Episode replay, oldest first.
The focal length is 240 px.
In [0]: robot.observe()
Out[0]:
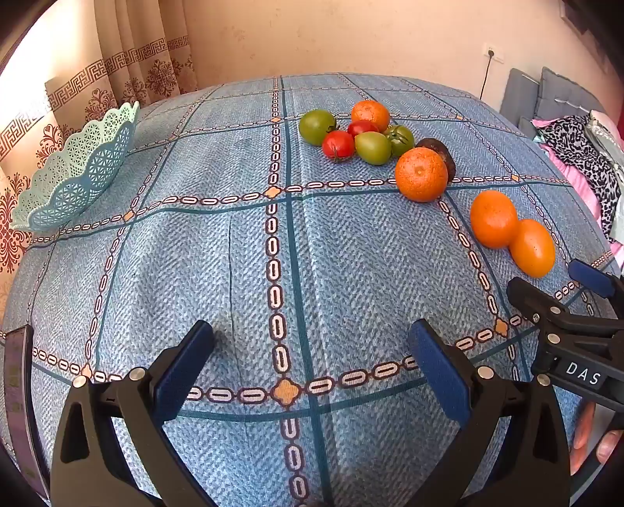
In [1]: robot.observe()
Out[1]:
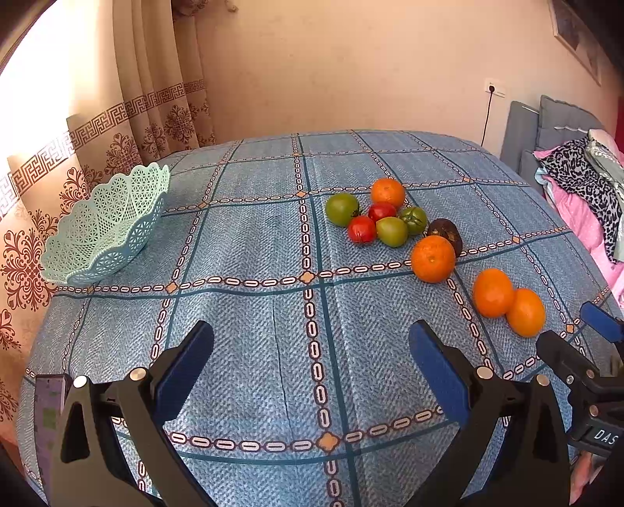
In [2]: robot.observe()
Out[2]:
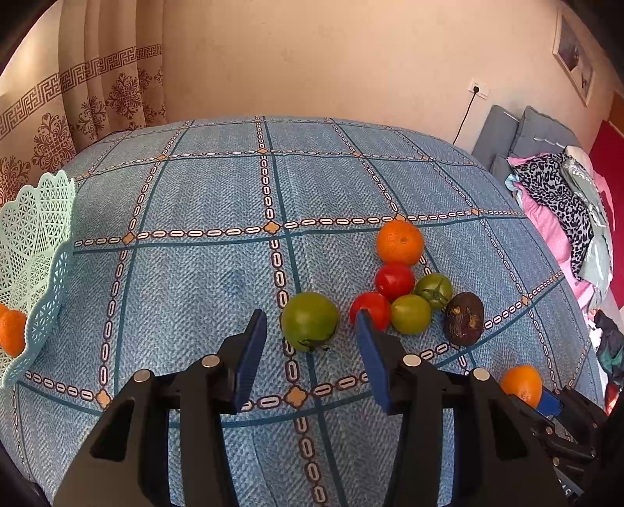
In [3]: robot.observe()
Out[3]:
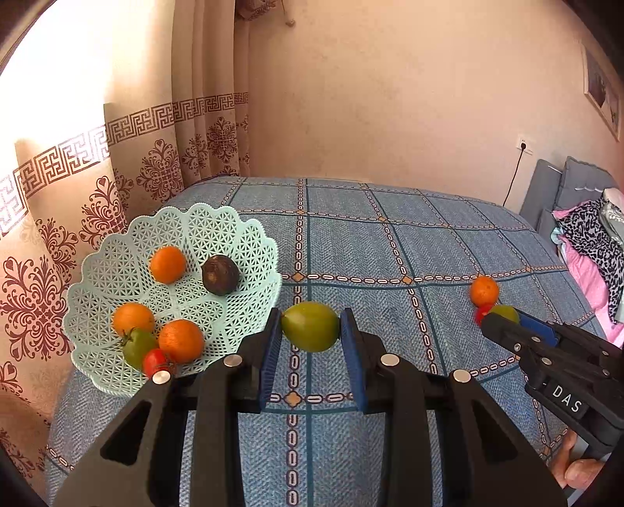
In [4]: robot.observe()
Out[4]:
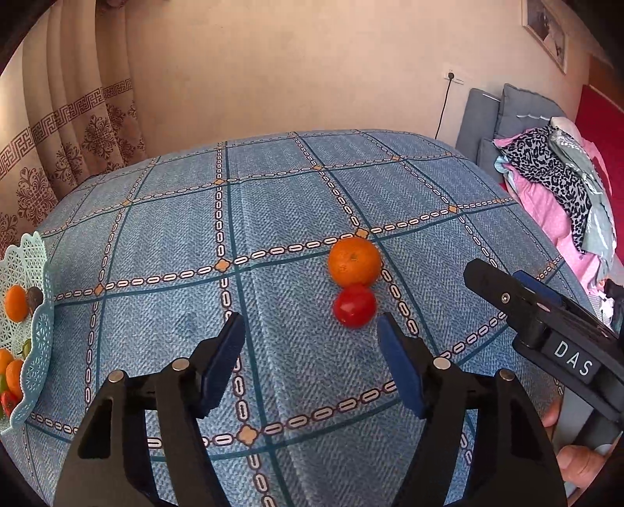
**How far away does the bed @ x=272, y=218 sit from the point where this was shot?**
22.2 centimetres

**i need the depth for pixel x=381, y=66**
79.9 centimetres

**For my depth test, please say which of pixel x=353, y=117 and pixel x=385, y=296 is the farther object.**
pixel x=353, y=117

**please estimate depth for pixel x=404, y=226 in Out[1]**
20.8 centimetres

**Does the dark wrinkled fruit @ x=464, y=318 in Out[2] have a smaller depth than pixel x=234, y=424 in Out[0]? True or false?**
false

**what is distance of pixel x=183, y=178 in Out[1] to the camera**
34.0 centimetres

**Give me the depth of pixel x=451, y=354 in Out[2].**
14.6 centimetres

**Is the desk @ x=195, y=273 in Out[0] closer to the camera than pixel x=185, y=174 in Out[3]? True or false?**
true

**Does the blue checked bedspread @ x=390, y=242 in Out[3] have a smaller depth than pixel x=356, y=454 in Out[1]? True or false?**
false

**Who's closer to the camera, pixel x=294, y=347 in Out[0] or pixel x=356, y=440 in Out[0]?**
pixel x=356, y=440 in Out[0]

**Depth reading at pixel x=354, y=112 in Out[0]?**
20.4 centimetres

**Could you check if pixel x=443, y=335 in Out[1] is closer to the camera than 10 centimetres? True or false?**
false

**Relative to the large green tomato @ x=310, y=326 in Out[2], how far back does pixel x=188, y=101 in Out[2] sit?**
62.8 centimetres

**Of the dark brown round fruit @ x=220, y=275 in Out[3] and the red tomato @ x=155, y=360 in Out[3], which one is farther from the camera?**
the dark brown round fruit

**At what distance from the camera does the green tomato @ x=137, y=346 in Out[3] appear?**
13.6 centimetres

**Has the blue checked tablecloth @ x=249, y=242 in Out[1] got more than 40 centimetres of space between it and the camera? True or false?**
false

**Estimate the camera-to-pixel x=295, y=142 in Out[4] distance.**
35.9 centimetres

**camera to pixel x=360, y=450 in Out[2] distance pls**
10.2 centimetres

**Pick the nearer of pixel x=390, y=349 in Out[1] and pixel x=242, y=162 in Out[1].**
pixel x=390, y=349 in Out[1]

